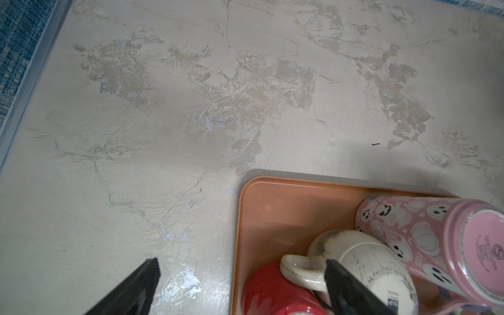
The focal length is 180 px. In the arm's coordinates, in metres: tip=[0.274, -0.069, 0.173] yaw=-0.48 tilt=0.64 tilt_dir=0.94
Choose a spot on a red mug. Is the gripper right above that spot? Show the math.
Red mug: pixel (272, 295)
Spot straight below the gripper: (227, 210)
Offset right in the picture ≈ 0.044 m
Offset up in the picture ≈ -0.072 m
Picture right, in the arm's axes = (cos(yaw), sin(yaw)) = (cos(-0.48), sin(-0.48)) = (0.887, -0.462)
Picture up, in the arm's axes = (-sin(yaw), cos(yaw)) = (0.462, 0.887)
Move = offset right × picture right + offset up × picture up = 0.044 × (0.887, -0.462) + (-0.072) × (0.462, 0.887) = (0.006, -0.084) m
New position = tip + move = (0.274, -0.069) + (0.006, -0.084) = (0.280, -0.153) m
Length of the move = √(0.006² + (-0.084)²) = 0.084 m
Lined up (within 0.02 m)? 0.084 ≥ 0.02, so no
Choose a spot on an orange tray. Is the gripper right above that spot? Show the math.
Orange tray: pixel (287, 209)
Spot straight below the gripper: (227, 210)
Offset right in the picture ≈ 0.088 m
Offset up in the picture ≈ 0.000 m
Picture right, in the arm's axes = (cos(yaw), sin(yaw)) = (cos(-0.48), sin(-0.48)) = (0.887, -0.462)
Picture up, in the arm's axes = (-sin(yaw), cos(yaw)) = (0.462, 0.887)
Move = offset right × picture right + offset up × picture up = 0.088 × (0.887, -0.462) + 0.000 × (0.462, 0.887) = (0.078, -0.041) m
New position = tip + move = (0.274, -0.069) + (0.078, -0.041) = (0.352, -0.110) m
Length of the move = √(0.078² + (-0.041)²) = 0.088 m
Lined up (within 0.02 m)? 0.088 ≥ 0.02, so no
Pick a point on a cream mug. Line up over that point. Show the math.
Cream mug: pixel (368, 259)
Spot straight below the gripper: (227, 210)
Offset right in the picture ≈ 0.137 m
Offset up in the picture ≈ -0.036 m
Picture right, in the arm's axes = (cos(yaw), sin(yaw)) = (cos(-0.48), sin(-0.48)) = (0.887, -0.462)
Picture up, in the arm's axes = (-sin(yaw), cos(yaw)) = (0.462, 0.887)
Move = offset right × picture right + offset up × picture up = 0.137 × (0.887, -0.462) + (-0.036) × (0.462, 0.887) = (0.105, -0.095) m
New position = tip + move = (0.274, -0.069) + (0.105, -0.095) = (0.379, -0.164) m
Length of the move = √(0.105² + (-0.095)²) = 0.142 m
Lined up to begin with (within 0.02 m)? 0.142 ≥ 0.02, so no
